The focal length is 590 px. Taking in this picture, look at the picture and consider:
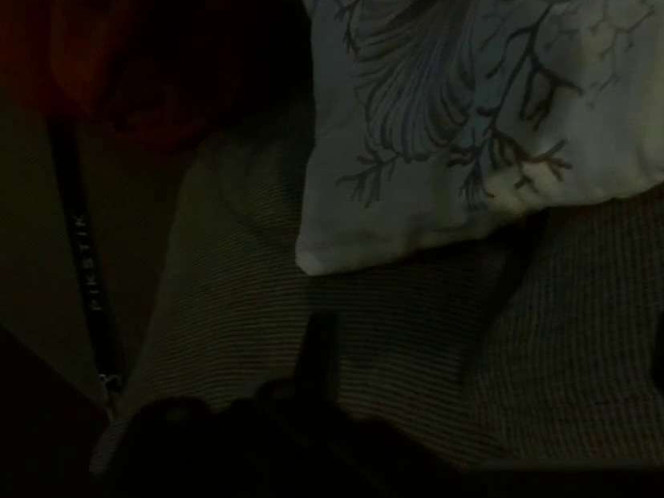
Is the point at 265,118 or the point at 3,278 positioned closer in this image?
the point at 265,118

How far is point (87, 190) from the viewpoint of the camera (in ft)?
2.570

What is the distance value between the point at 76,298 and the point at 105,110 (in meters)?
0.276

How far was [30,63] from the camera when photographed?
0.690 m

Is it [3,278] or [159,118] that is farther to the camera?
[3,278]

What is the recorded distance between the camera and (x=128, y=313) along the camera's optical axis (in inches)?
32.79

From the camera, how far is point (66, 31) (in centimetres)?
67.0

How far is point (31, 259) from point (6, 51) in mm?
265

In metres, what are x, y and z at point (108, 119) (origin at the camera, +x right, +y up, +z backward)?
(-0.259, 0.151, -0.722)

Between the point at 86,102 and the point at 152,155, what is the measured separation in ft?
0.424

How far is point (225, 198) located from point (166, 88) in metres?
0.167

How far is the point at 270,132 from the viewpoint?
0.668 meters

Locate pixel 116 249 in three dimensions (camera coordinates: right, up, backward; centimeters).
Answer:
(-28.1, -0.2, -80.5)

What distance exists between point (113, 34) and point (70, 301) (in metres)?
0.371

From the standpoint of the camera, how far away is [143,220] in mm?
803

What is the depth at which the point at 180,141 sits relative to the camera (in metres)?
0.778

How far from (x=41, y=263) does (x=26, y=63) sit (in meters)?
0.261

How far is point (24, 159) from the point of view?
76.4 centimetres

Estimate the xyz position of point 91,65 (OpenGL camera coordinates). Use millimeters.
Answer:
(-254, 196, -662)

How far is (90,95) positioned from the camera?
0.675 m
